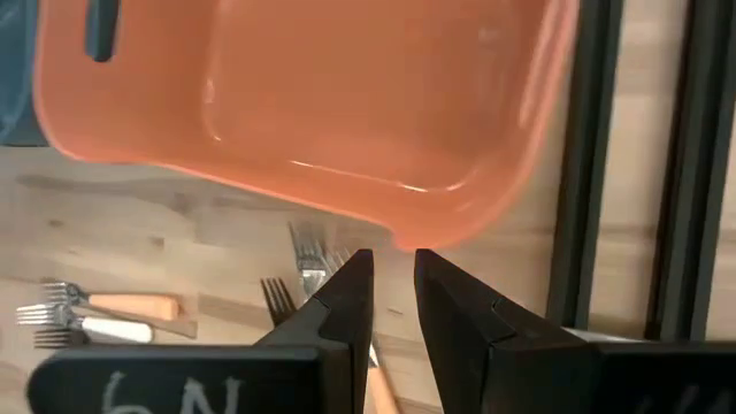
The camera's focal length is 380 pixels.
Q1. To keep the black fork seen at (280, 303) from colliding with the pale orange-pink handle seen at (156, 306), which sideways direction in the image should it not be moved, left or right?
A1. left

Q2. If you're looking at the black fork seen at (280, 303) in the image and want to look at the pale orange-pink handle seen at (156, 306) next, which way do you shift your gaze, right or left?
A2. left

